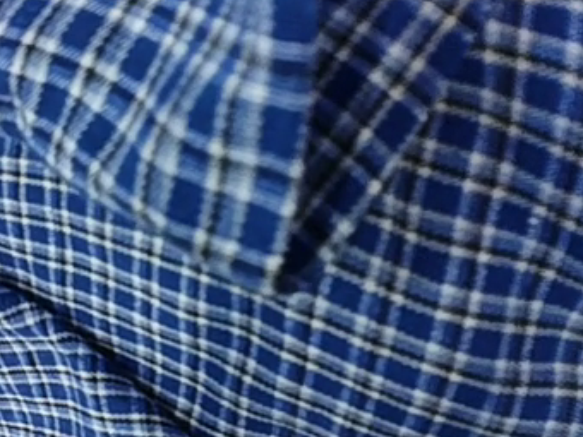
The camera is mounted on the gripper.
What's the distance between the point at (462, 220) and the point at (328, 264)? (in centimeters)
1.7 centimeters
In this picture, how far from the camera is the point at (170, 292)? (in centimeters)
8.6 centimeters
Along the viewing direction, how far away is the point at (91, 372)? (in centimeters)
9.3 centimeters
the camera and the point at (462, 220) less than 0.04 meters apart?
no
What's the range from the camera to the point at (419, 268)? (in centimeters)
6.8 centimeters
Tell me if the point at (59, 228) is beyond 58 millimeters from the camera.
yes
